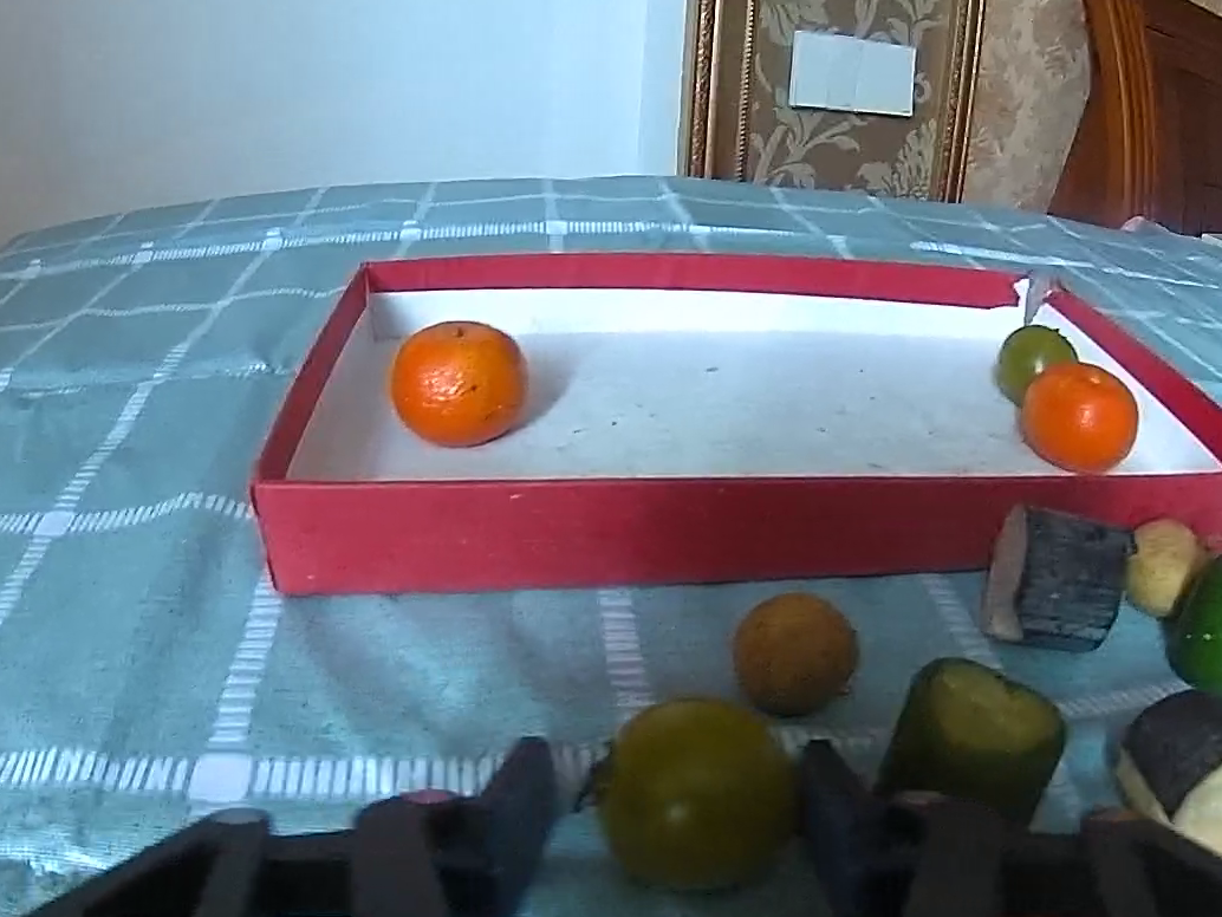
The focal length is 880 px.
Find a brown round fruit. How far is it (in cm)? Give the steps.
Location: (797, 646)
Endpoints: (738, 682), (851, 626)
Apparent size = √((851 − 738)² + (682 − 626)²) = 126 px
True size ≈ 2.7 cm
Distance = focal length × true size / apparent size = 880 × 2.7 / 126 = 18.9 cm
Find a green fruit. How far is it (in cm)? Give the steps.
Location: (691, 786)
Endpoints: (694, 698), (694, 889)
Apparent size = 889 − 698 = 191 px
True size ≈ 3.2 cm
Distance = focal length × true size / apparent size = 880 × 3.2 / 191 = 14.7 cm
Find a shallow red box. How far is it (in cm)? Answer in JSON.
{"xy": [732, 417], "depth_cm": 30.8}
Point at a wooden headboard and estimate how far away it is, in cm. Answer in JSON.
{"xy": [1204, 130], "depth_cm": 110.6}
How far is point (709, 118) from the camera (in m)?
0.84
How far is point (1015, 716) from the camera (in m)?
0.15
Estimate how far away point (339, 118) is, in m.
0.77
